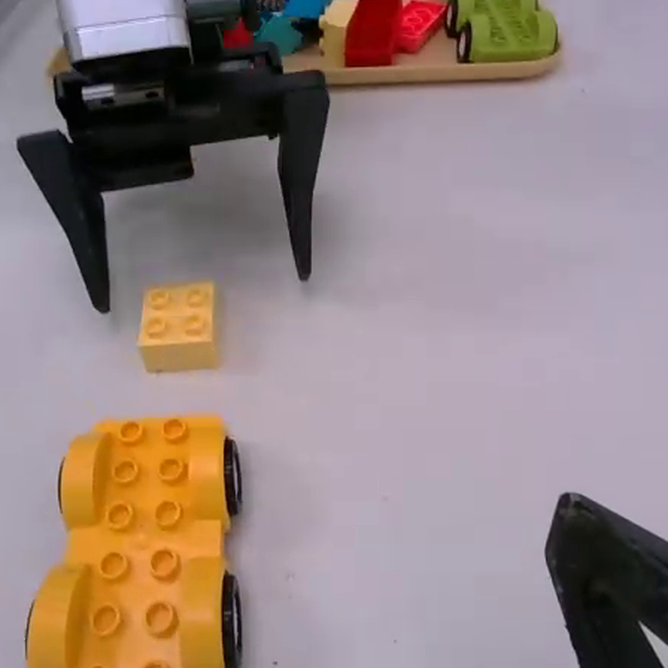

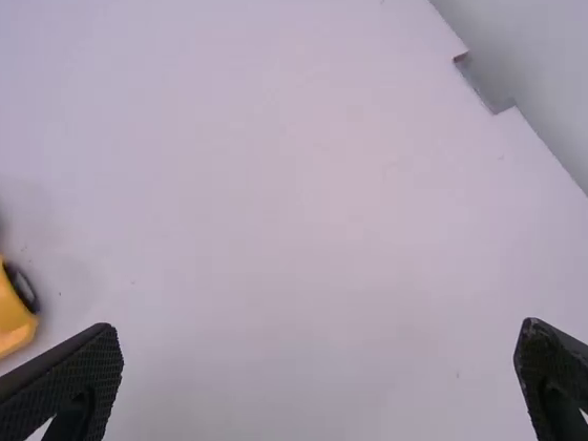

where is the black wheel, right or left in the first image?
left
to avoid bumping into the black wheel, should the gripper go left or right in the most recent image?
right
